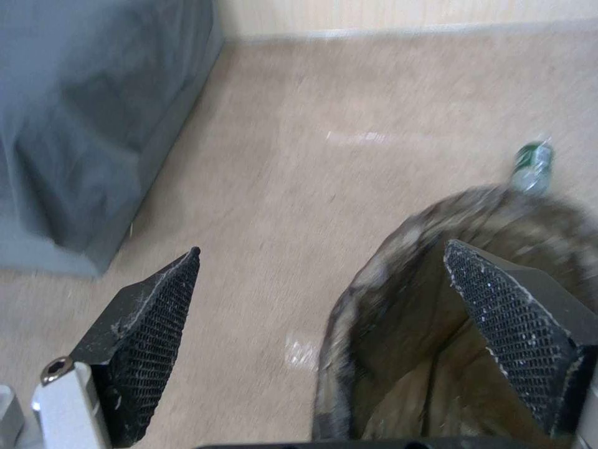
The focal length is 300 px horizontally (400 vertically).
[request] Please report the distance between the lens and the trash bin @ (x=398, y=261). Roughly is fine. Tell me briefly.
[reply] 10 inches or so.
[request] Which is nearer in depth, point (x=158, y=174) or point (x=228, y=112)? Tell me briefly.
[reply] Point (x=158, y=174).
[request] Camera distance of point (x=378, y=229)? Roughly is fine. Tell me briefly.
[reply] 24 inches.
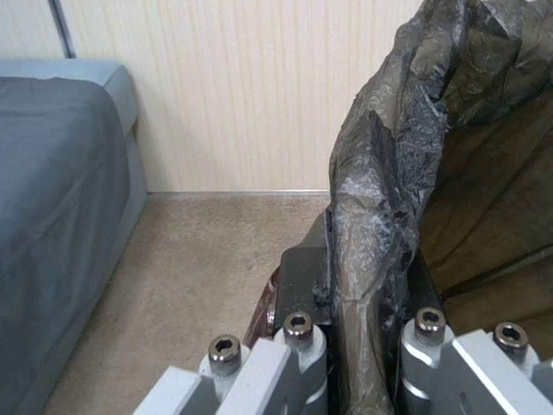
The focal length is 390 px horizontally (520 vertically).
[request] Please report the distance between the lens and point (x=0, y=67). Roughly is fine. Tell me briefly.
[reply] 34 inches or so.
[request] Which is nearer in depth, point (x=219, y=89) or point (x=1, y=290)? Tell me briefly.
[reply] Point (x=1, y=290).
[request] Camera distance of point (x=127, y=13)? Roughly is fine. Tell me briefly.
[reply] 33 inches.
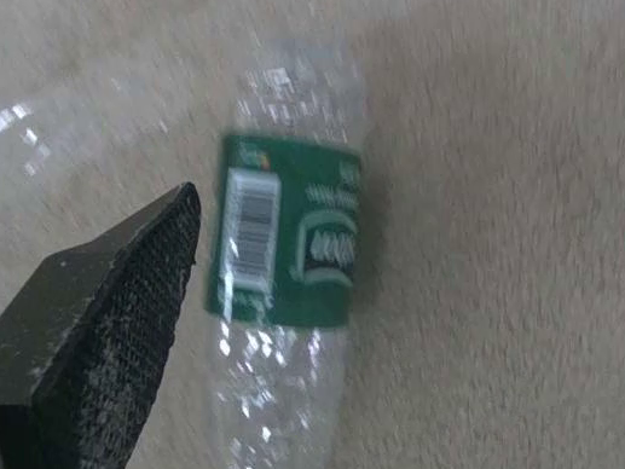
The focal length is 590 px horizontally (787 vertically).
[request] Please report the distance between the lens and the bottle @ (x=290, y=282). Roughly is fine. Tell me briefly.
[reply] 9 inches or so.
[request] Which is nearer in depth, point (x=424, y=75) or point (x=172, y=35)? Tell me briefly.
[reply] Point (x=424, y=75).
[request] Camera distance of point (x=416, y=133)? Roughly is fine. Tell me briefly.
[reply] 9 inches.
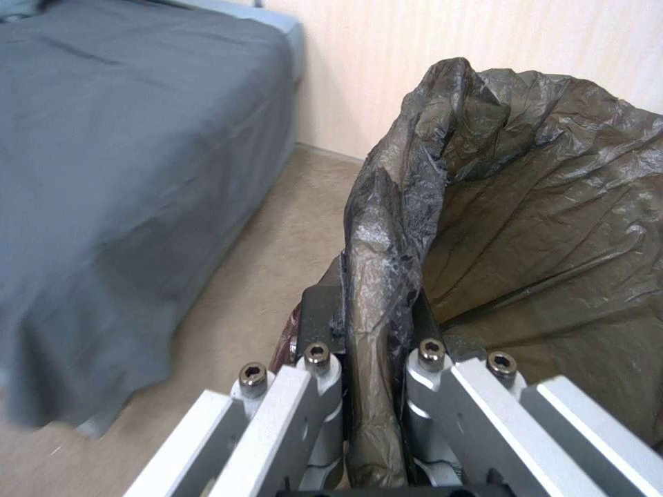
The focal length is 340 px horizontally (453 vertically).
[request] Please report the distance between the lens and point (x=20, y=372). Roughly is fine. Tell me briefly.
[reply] 14 inches or so.
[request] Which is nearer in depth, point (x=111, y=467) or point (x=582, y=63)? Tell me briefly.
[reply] Point (x=111, y=467).
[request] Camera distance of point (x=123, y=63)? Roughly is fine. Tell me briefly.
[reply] 23 inches.
